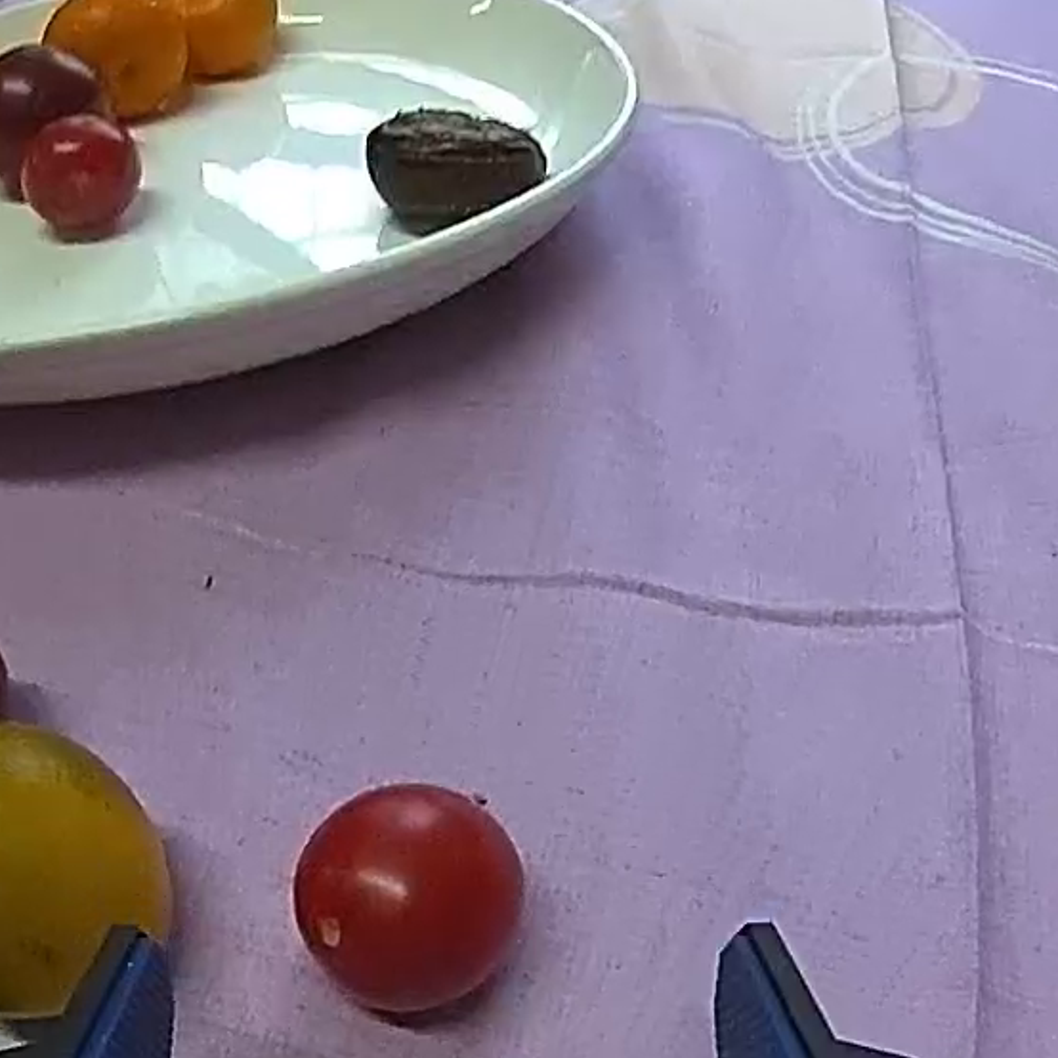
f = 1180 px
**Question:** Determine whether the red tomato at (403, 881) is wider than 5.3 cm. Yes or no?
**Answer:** No.

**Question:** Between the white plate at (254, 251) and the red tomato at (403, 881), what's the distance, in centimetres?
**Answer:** The white plate at (254, 251) and the red tomato at (403, 881) are 18.3 cm apart.

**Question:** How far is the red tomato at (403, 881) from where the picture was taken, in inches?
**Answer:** Relative to the camera, the red tomato at (403, 881) sits at a depth of 5.5 in.

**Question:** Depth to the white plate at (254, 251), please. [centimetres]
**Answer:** From the viewpoint of this photo, the white plate at (254, 251) is 26.8 cm away.

